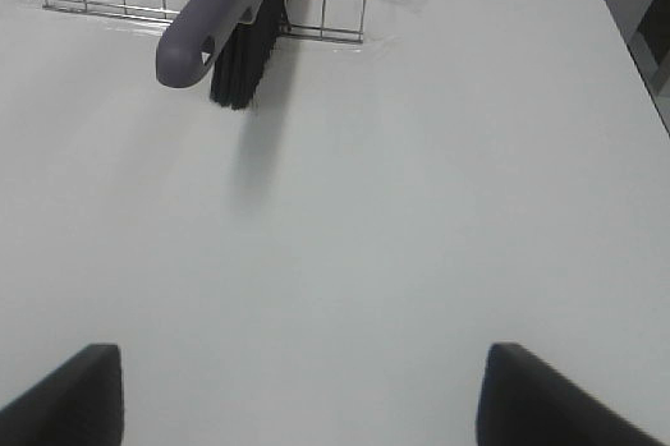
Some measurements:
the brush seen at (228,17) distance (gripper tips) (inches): 8.9
